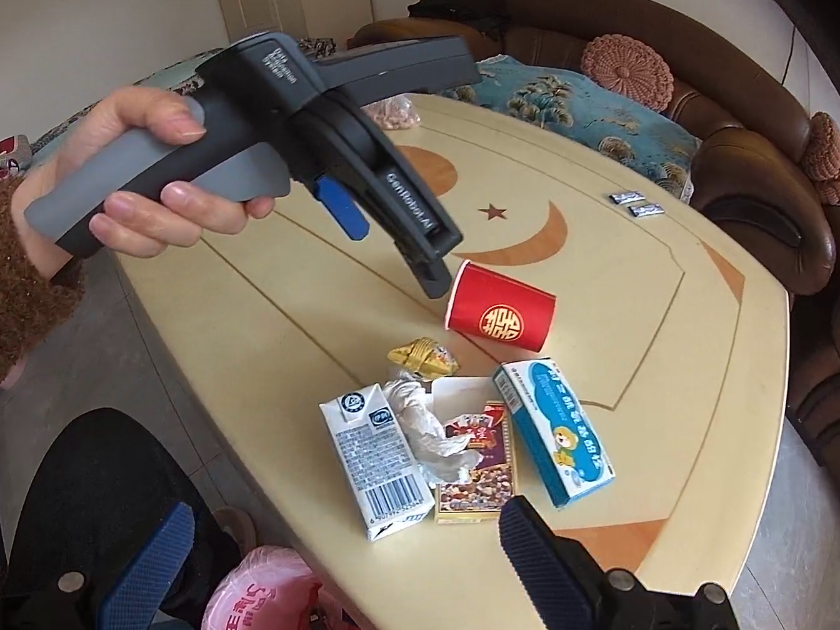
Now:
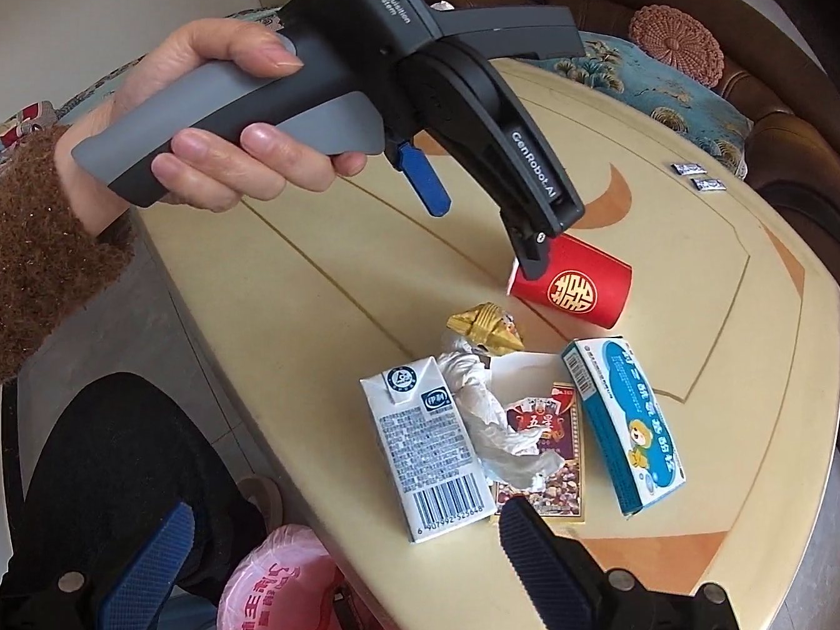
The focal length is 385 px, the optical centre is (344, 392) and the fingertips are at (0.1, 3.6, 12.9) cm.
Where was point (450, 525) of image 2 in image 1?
[396, 515]
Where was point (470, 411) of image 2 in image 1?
[410, 426]
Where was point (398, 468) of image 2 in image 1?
[352, 472]
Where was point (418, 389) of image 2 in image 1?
[366, 409]
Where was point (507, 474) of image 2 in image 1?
[440, 471]
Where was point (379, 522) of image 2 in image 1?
[343, 526]
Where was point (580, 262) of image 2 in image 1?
[507, 296]
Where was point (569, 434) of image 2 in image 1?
[501, 442]
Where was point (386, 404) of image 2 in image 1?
[340, 423]
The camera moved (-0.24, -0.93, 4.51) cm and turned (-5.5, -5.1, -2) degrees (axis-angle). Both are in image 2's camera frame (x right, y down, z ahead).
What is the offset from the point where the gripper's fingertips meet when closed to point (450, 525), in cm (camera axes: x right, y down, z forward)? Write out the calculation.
Match in image 1: (396, 515)
Lens distortion: small
With the camera's turn undone = (396, 515) rotated by (5.5, 5.1, 2) degrees = (426, 479)
Disparity in y = 479 - 525 = -46 px
Pixels from centre = 479 - 392 = 87 px
Depth = (focal length × move down - pixels from centre × move ahead) / disparity = (385 × (-0.93) - 87 × 4.51) / (-46) = (-358.05 - 392.37) / (-46) = -750.42 / (-46) = 16.3 cm
Right of the camera ≈ 4.8 cm
Down from the camera ≈ 6.0 cm
From the fingertips = (right, down, depth) - fingertips = (4.8, 6.0, 16.3) - (0.1, 3.6, 12.9) = (4.7, 2.4, 3.4) cm
Between the fingers? no
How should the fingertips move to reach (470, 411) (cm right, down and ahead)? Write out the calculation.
Match in image 1: (410, 426)
Lens distortion: too large to triangulate
Depth ≈ 18.5 cm
Right of the camera ≈ 6.3 cm
Down from the camera ≈ 1.0 cm
From the fingertips = (right, down, depth) - fingertips = (6.3, 1.0, 18.5) - (0.1, 3.6, 12.9) = (6.2, -2.6, 5.6) cm
Between the fingers? no
